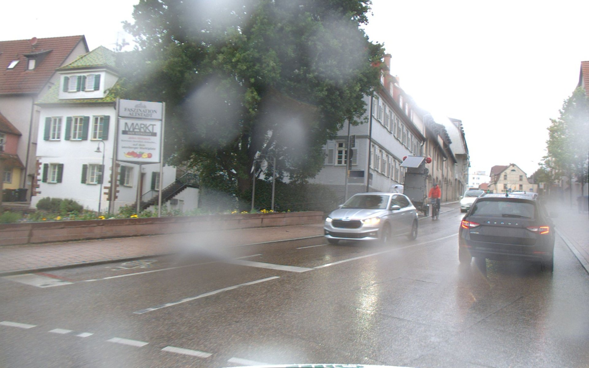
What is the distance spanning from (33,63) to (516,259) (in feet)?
157

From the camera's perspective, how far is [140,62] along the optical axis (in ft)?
65.2

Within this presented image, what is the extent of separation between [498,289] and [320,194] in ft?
53.3

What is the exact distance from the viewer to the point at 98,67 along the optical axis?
3562 cm

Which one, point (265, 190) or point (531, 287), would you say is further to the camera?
point (265, 190)

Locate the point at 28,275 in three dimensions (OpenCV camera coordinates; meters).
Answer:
(-4.59, 1.53, 8.41)

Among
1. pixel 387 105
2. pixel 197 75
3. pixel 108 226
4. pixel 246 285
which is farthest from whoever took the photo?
pixel 387 105

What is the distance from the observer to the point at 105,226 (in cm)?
1285

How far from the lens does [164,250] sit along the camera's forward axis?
37.4 feet

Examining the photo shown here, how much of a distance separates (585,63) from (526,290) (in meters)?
48.6

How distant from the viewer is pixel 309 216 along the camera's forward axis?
19850 mm

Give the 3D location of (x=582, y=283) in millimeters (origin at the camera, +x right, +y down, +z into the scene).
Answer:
(4987, 1718, 8726)

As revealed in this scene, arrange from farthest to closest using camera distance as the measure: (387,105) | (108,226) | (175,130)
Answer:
(387,105), (175,130), (108,226)

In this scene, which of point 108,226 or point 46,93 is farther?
point 46,93

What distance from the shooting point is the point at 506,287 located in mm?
8805

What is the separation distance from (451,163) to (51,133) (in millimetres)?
60458

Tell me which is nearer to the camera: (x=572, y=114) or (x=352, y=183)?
(x=352, y=183)

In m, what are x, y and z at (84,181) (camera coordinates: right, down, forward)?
(-15.25, -0.01, 35.14)

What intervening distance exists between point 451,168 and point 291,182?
196 feet

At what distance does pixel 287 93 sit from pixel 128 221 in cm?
868

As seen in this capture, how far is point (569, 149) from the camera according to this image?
37.5 metres

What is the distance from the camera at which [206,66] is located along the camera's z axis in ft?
68.5

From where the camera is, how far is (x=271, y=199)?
23.5 meters
